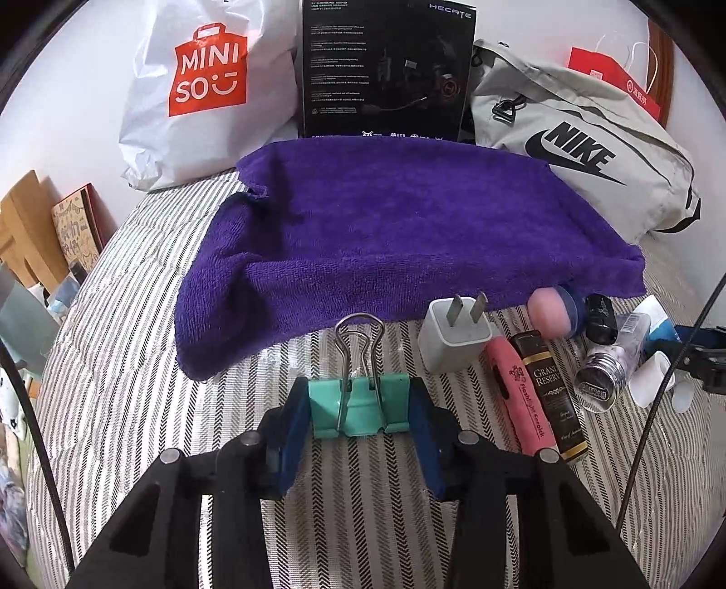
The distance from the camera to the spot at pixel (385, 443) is 4.4 inches.
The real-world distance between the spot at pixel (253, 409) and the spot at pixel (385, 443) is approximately 2.5 inches.
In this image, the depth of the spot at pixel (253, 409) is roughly 4.7 inches.
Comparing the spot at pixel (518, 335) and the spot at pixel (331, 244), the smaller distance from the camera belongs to the spot at pixel (518, 335).
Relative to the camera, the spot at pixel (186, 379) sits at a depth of 4.9 inches.
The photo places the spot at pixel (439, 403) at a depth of 4.8 inches.
